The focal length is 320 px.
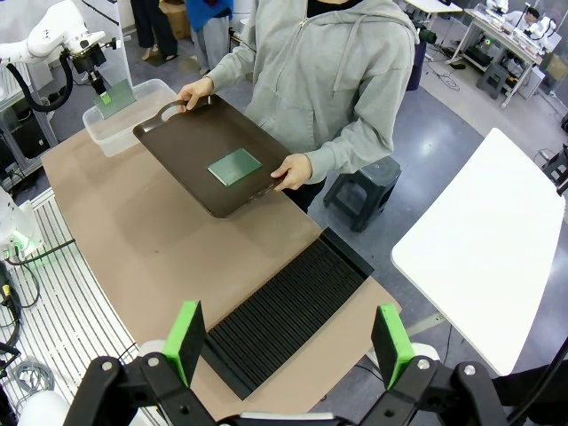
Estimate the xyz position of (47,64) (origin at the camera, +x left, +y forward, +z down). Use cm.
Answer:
(223.6, 216.6, -147.0)

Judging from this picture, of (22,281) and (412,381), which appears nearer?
(412,381)

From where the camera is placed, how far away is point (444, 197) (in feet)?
3.516

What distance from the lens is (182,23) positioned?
8.922 ft

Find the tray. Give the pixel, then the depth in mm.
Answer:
(191, 133), 832 mm

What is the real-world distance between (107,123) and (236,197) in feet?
2.251

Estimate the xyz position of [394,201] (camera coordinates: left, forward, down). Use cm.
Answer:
(-78.1, 217.3, -12.7)

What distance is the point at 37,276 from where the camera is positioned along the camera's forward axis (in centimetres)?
84.1

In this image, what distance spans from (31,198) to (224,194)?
6.361 ft

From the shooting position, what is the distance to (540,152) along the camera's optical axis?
9.714 feet

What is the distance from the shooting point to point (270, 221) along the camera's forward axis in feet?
3.011

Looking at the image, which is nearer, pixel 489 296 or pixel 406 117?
pixel 489 296

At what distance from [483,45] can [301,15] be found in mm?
4968

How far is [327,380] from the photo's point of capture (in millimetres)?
709

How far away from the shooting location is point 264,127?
3.102ft

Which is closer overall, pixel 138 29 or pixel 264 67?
pixel 264 67

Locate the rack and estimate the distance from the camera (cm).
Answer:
(288, 314), 77.2 cm

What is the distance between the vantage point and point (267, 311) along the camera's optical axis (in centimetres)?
77.0

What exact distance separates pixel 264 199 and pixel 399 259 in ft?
1.474
